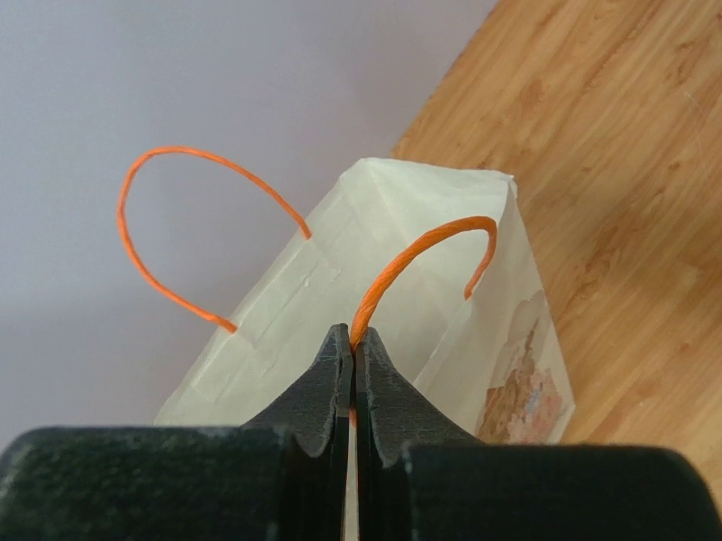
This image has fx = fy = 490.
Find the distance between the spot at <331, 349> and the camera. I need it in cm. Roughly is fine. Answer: 12
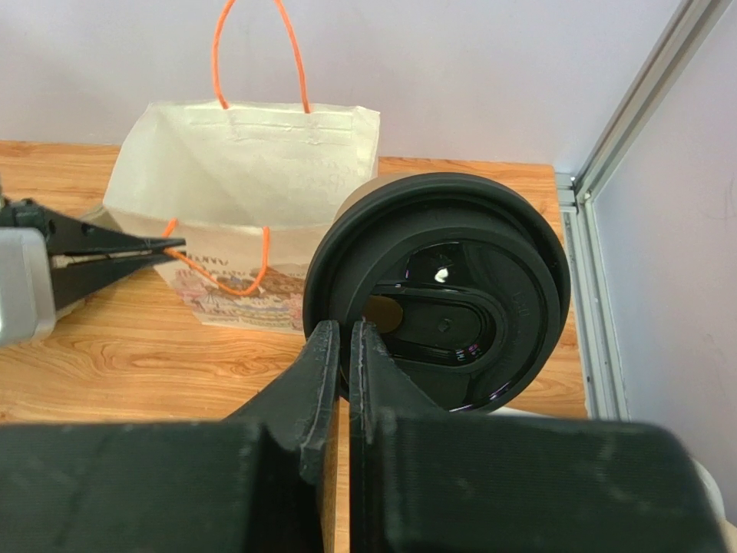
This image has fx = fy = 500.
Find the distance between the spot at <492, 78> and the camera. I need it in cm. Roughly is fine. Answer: 62
